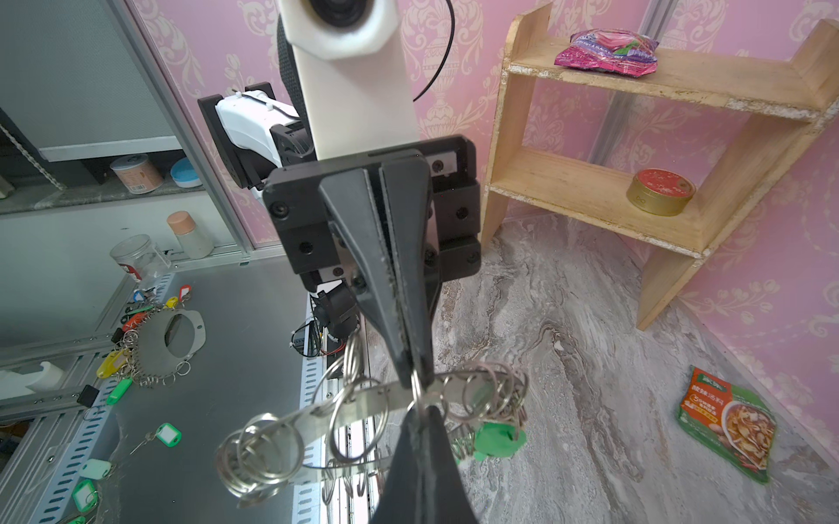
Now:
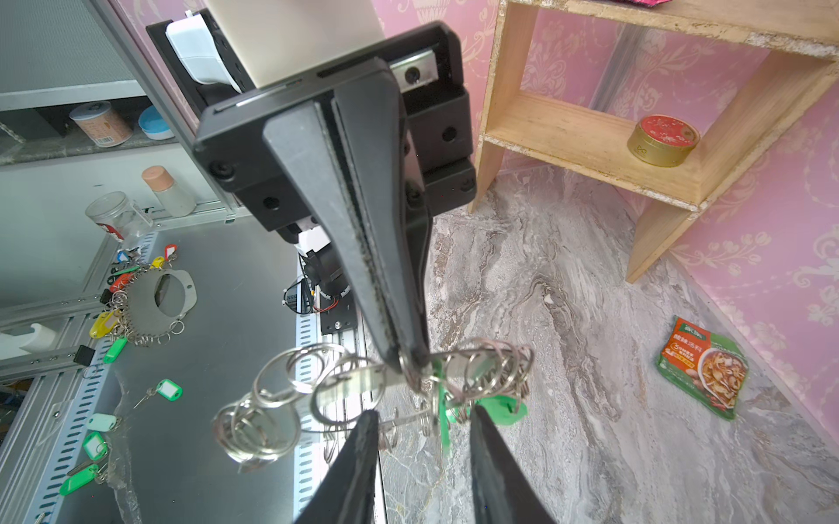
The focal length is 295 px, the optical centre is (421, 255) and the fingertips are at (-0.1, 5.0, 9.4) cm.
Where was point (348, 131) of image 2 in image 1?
[389, 189]
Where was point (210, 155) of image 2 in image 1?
[274, 197]
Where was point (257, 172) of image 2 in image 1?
[306, 215]
